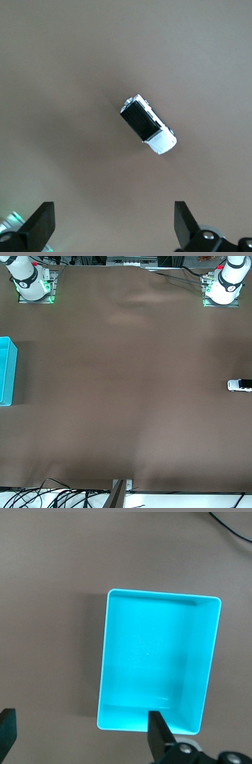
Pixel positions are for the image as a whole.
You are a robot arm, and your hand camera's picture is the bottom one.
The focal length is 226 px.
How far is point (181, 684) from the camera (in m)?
0.607
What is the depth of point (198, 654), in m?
0.556
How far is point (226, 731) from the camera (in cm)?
63.3
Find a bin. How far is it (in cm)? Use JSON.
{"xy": [158, 661], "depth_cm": 59.6}
